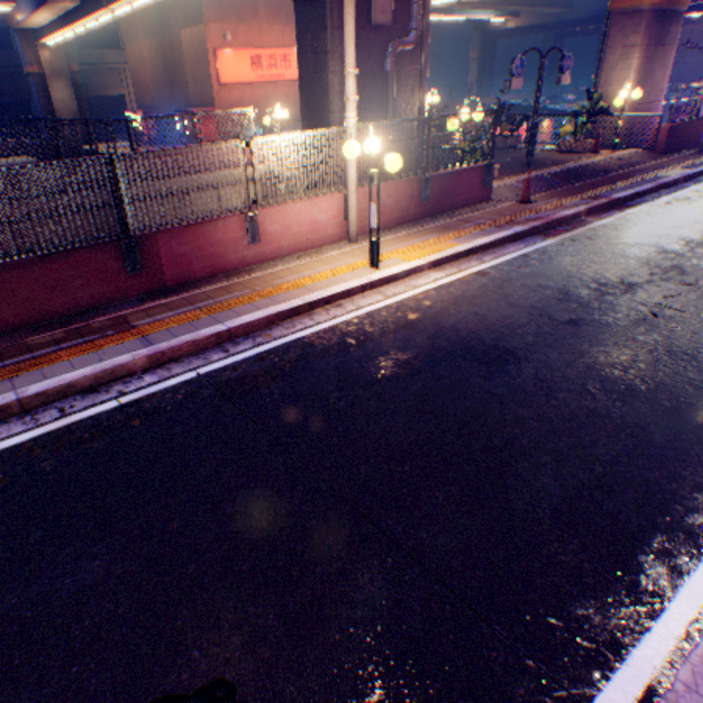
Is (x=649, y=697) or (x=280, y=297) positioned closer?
(x=649, y=697)

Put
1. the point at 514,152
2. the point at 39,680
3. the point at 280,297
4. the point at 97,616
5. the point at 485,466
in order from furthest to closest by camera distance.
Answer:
the point at 514,152, the point at 280,297, the point at 485,466, the point at 97,616, the point at 39,680

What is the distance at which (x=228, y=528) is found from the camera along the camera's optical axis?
4.06m

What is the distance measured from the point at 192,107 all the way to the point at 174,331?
26.1 meters

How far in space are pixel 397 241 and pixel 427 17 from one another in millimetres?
5378

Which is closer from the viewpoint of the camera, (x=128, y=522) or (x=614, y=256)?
(x=128, y=522)

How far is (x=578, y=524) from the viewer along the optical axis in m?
4.14

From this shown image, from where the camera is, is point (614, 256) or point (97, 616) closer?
point (97, 616)

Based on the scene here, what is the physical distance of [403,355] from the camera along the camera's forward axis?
6.68 metres

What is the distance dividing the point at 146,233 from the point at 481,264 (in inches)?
242

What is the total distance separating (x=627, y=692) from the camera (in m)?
3.02

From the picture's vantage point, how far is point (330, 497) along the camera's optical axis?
4.38m

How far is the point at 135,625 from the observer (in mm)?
3294

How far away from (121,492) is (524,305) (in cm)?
633

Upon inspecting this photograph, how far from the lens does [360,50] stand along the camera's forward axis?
1111 cm

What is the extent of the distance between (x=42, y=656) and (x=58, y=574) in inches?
26.3

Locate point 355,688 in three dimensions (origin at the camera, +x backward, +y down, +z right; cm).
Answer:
(-299, 202, 1)

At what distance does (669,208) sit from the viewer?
1325cm

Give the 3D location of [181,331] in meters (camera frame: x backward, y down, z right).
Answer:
(-6.96, -0.28, -2.44)

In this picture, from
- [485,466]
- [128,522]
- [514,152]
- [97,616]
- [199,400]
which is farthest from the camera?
[514,152]

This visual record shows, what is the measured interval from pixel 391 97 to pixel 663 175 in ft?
31.1

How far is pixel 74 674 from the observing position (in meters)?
3.00

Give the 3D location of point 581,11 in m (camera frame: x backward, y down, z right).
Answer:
(-48.05, -31.04, 20.79)
